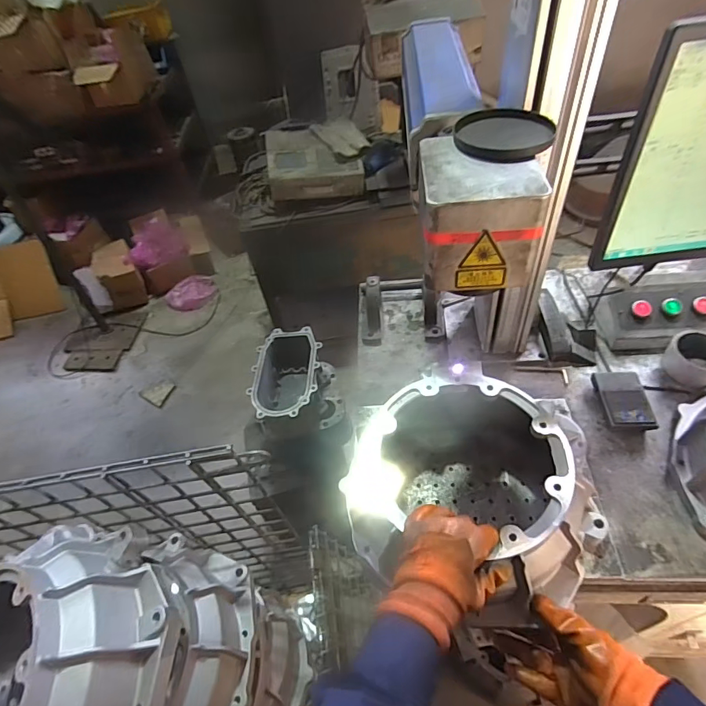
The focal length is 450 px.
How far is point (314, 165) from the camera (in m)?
1.44
